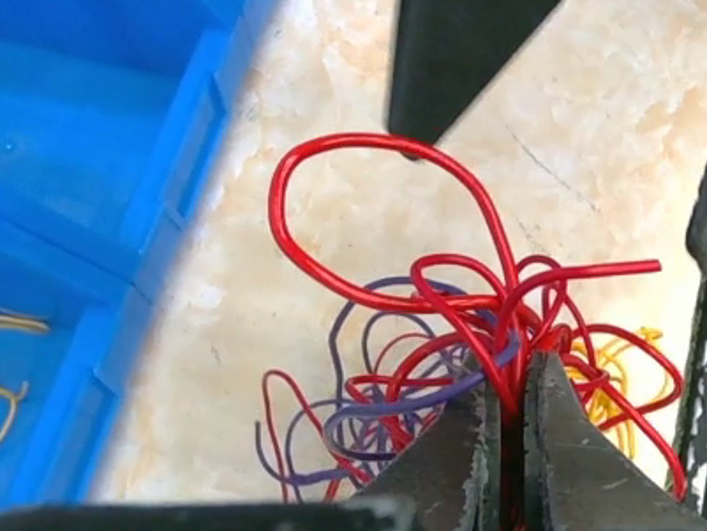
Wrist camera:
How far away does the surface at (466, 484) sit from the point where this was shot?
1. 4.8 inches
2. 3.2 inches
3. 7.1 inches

2. 3.2 inches

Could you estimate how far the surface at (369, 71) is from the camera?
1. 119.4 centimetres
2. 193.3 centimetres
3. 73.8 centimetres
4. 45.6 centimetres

4. 45.6 centimetres

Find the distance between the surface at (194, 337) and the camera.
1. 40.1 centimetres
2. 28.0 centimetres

1. 40.1 centimetres

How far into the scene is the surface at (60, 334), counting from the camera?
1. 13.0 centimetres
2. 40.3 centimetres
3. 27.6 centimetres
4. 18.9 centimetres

2. 40.3 centimetres

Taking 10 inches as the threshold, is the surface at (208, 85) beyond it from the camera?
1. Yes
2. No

1. Yes

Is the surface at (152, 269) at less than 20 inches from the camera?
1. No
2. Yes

2. Yes

